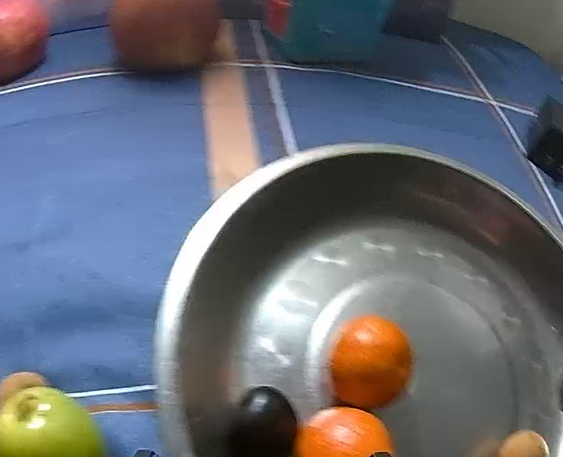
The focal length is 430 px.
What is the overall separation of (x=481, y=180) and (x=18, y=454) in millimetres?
248

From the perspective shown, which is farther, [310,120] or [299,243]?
[310,120]

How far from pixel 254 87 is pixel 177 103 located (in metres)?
0.053

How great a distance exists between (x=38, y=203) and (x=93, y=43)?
17.3 centimetres

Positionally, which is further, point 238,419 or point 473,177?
point 473,177

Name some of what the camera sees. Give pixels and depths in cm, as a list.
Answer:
- big green apple [48,448]: 10.5 cm

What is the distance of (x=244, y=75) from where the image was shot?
0.954 ft

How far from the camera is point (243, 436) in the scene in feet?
0.461

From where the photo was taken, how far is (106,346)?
0.546 feet

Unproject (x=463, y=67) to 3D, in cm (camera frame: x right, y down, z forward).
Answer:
(17.3, -16.6, 37.6)

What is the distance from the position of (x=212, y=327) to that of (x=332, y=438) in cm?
6.4

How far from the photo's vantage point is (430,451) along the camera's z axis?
6.48 inches

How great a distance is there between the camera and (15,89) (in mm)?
262

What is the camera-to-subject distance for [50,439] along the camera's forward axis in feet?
0.349

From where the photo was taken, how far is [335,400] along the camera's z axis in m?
0.171

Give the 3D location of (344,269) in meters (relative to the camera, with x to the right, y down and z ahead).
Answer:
(0.031, 0.020, 0.212)

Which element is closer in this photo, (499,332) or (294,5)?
(499,332)

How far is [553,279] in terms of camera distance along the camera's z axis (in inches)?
8.35
